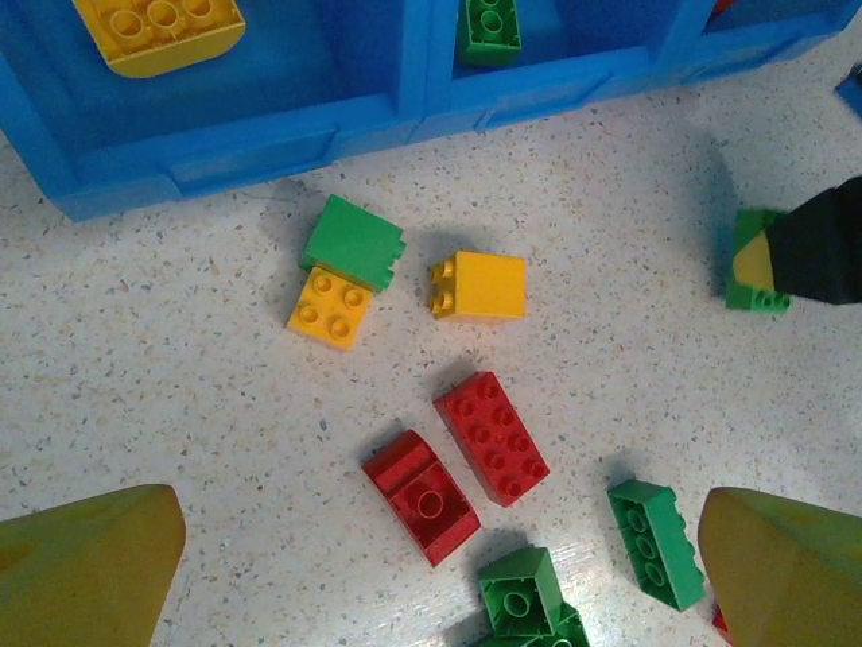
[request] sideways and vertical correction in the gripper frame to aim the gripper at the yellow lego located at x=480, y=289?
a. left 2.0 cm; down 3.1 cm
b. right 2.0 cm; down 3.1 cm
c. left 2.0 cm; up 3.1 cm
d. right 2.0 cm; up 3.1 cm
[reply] b.
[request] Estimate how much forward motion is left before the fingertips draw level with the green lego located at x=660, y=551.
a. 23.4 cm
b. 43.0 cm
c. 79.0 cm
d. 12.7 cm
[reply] d.
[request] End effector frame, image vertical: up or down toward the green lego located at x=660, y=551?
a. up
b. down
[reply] b.
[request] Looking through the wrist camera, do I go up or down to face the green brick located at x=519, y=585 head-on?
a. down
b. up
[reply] a.
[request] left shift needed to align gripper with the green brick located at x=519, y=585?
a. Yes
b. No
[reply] b.
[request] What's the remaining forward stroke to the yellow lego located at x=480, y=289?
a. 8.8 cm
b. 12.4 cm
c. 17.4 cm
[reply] c.
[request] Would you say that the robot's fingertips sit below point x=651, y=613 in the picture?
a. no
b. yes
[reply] a.
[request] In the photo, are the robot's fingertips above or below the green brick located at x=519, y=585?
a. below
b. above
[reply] b.
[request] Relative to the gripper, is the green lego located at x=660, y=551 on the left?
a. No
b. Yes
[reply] a.
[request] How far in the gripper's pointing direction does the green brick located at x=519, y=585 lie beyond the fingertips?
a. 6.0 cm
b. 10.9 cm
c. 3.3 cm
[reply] b.
